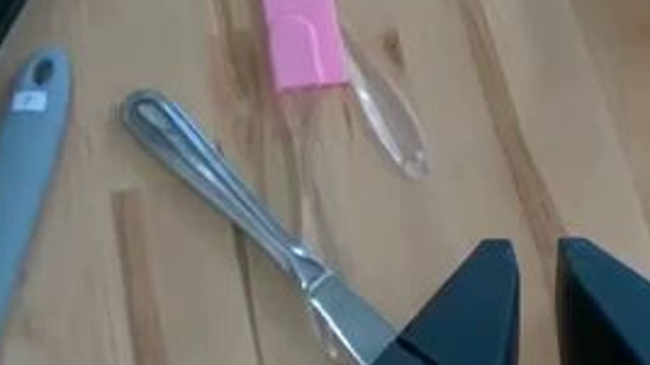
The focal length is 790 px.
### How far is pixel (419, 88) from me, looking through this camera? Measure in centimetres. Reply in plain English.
From the viewpoint of this photo, pixel (419, 88) is 35 cm away.

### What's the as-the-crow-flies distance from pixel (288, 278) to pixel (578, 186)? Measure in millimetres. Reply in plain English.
The Euclidean distance from pixel (288, 278) to pixel (578, 186) measures 132 mm.

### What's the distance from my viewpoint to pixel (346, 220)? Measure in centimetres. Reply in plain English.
The estimated depth of pixel (346, 220) from the camera is 34 cm.

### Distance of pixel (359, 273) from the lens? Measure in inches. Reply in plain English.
In camera coordinates, pixel (359, 273) has a depth of 13 in.

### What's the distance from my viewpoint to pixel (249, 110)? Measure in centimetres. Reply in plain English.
The distance between the lens and pixel (249, 110) is 35 cm.

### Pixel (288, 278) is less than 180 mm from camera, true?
No.

